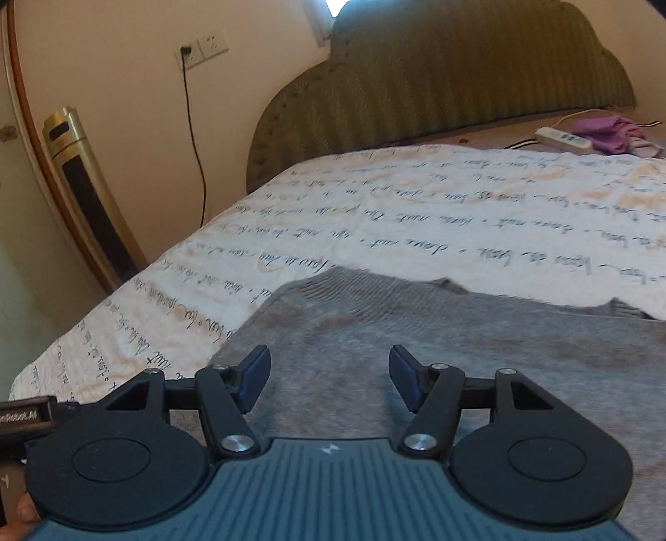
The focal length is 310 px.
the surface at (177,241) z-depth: 96.3 cm.
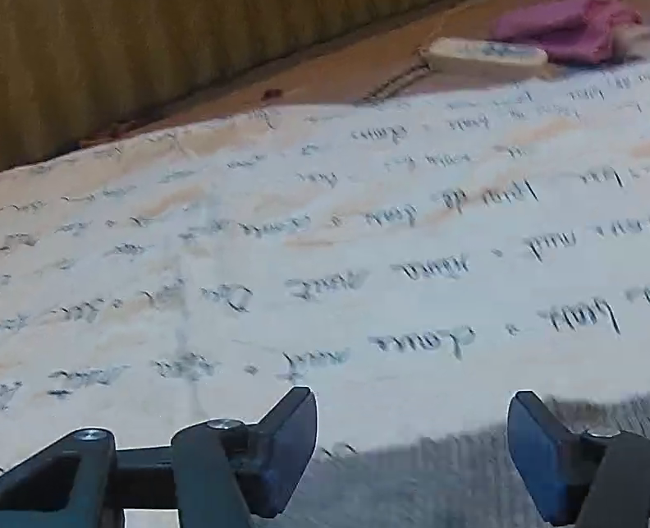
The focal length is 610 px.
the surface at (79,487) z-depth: 8.3 cm.
